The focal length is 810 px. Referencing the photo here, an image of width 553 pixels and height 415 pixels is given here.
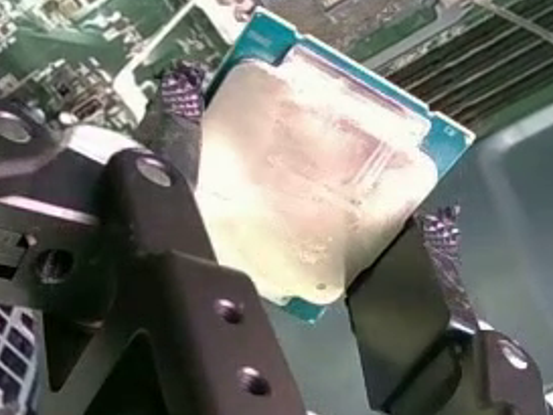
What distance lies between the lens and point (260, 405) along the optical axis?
75 mm

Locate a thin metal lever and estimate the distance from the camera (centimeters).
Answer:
(535, 25), 31.7 centimeters

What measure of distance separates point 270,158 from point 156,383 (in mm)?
66

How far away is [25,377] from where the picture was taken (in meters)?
0.361

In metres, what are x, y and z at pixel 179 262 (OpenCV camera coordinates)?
(-0.011, 0.006, 0.089)

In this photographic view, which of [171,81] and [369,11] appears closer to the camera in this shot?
[171,81]

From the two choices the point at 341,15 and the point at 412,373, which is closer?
the point at 412,373

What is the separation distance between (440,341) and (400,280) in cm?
1.9

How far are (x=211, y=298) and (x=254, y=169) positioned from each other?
0.193 feet

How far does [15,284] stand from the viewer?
0.102 meters

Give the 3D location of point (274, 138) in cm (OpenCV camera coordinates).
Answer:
(0.0, -1.2, 14.0)

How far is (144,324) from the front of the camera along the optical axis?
0.086 meters

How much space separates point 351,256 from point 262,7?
17.9 cm

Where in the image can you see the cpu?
(321, 169)

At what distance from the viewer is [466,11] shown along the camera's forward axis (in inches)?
12.38

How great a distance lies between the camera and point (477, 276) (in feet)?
0.943

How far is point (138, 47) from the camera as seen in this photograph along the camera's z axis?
0.321 meters

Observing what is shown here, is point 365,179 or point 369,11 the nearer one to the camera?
point 365,179

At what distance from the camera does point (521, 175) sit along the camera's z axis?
0.320 metres
